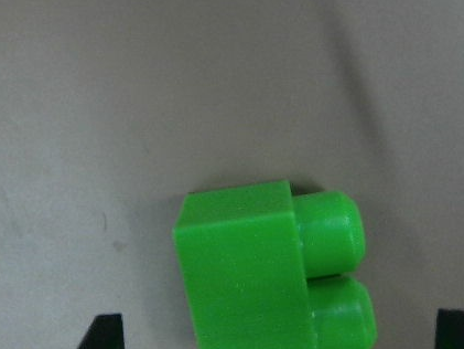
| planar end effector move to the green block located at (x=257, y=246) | left 0.6 cm; up 2.6 cm |
